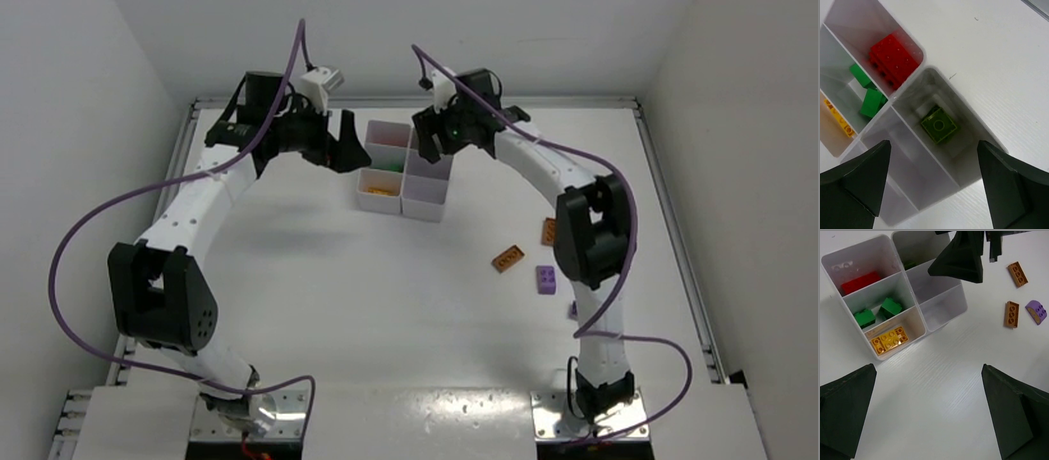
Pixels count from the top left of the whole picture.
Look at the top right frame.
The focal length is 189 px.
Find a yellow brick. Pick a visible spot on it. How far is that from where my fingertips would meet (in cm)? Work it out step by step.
Where the fingertips would meet: pixel (934, 144), depth ~ 14.9 cm
Yellow brick: pixel (839, 121), depth ~ 25.7 cm
Forward = object depth - fingertip depth = 25.7 - 14.9 = 10.8 cm
Right of the fingertips ~ -13.3 cm
Down from the fingertips ~ -1.5 cm
Total distance = sqrt(forward**2 + right**2 + down**2) = sqrt(10.8**2 + (-13.3)**2 + (-1.5)**2) = 17.2 cm
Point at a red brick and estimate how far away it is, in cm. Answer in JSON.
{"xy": [893, 57], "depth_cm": 22.7}
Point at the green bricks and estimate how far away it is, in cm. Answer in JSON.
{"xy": [869, 97], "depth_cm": 22.1}
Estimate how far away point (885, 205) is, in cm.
23.3
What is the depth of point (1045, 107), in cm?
26.8
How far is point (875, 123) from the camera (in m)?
0.177
